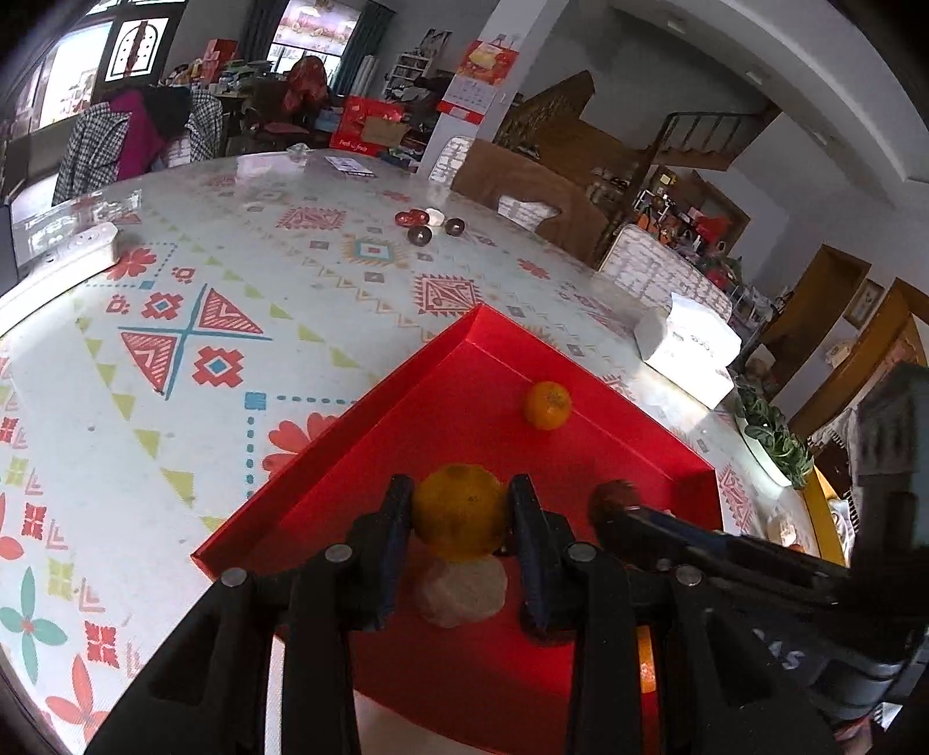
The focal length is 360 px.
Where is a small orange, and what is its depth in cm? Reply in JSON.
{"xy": [547, 405], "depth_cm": 21.1}
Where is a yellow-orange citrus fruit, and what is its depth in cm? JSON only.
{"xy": [462, 511], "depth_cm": 10.4}
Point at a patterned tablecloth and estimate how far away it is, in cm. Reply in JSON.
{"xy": [204, 349], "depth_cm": 16.5}
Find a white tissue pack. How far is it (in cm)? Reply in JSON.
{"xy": [686, 349], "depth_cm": 36.9}
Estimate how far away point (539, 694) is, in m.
0.107
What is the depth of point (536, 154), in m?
3.054
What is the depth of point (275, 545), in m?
0.116
